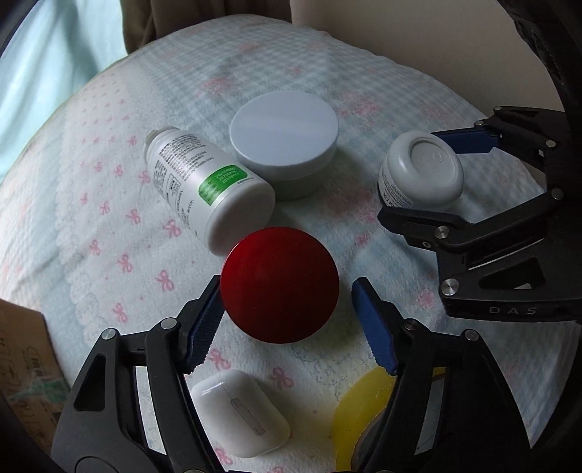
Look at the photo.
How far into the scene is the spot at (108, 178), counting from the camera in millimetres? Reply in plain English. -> The distance between the lens and the spot at (108, 178) is 156 millimetres.
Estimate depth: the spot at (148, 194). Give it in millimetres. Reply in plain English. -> In camera coordinates, the spot at (148, 194) has a depth of 150 millimetres.
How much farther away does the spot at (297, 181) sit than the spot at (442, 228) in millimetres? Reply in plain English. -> In this image, the spot at (297, 181) is behind the spot at (442, 228) by roughly 45 millimetres.
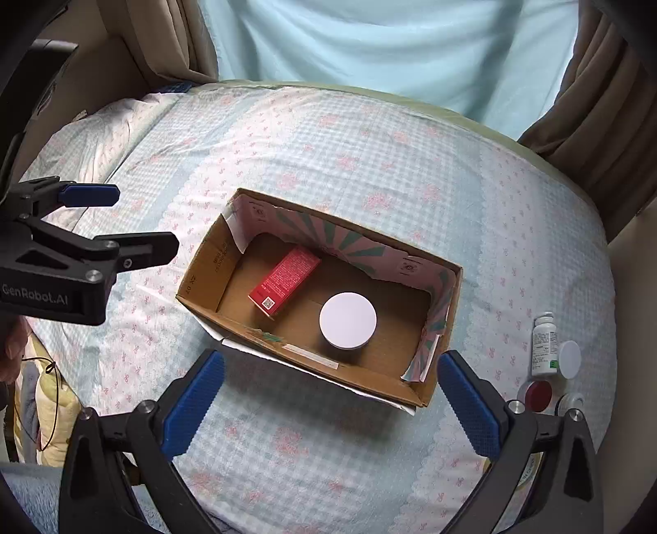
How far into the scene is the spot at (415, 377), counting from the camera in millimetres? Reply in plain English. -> The distance between the lens and the spot at (415, 377) is 268 millimetres.
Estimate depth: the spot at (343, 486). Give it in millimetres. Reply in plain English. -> In camera coordinates, the spot at (343, 486) has a depth of 260 millimetres.
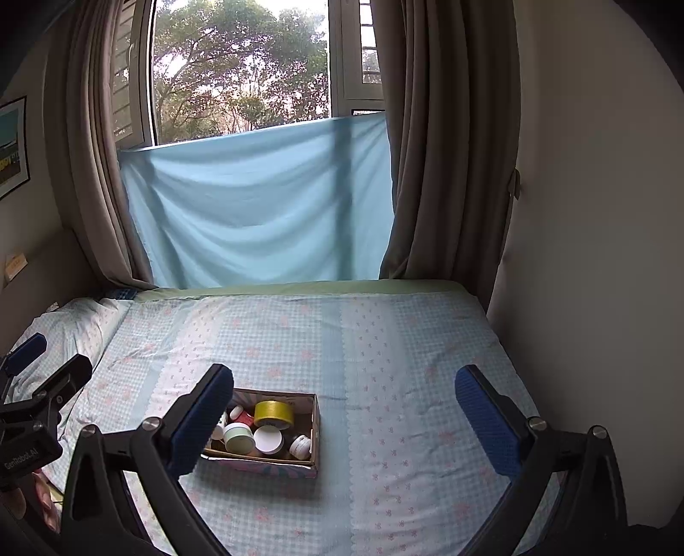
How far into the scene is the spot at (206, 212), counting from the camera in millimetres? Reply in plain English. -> The distance between the lens and the spot at (206, 212) is 1038 millimetres.
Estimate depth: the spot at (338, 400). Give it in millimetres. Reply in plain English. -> In camera coordinates, the spot at (338, 400) has a depth of 631 millimetres.
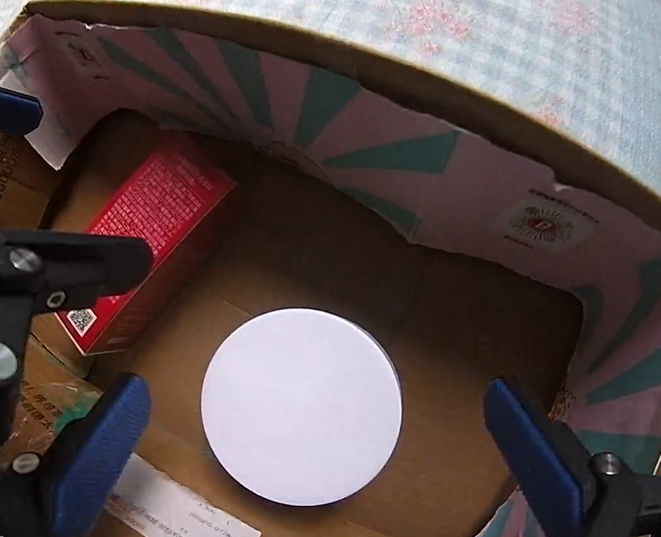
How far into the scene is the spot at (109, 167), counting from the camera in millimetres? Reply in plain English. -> The distance between the lens and the spot at (109, 167) is 198 millimetres.
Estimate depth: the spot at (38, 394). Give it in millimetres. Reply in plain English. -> In camera coordinates, the spot at (38, 394) has a depth of 132 millimetres.
